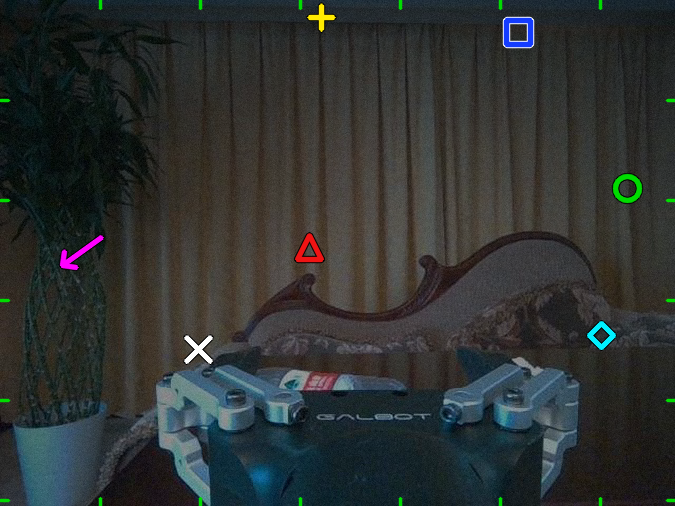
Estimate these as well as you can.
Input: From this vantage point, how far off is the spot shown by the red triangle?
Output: 2.4 metres
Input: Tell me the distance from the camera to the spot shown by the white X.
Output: 2.4 metres
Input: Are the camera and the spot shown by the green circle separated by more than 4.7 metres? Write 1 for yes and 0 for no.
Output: 0
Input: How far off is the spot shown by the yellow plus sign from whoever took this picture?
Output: 2.4 metres
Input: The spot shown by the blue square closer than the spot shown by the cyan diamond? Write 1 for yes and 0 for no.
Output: 0
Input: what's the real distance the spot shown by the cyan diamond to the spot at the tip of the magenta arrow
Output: 2.1 metres
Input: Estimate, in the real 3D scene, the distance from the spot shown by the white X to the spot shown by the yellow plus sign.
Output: 2.0 metres
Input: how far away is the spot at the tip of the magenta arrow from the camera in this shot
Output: 1.7 metres
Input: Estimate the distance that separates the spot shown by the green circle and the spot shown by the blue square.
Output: 1.2 metres
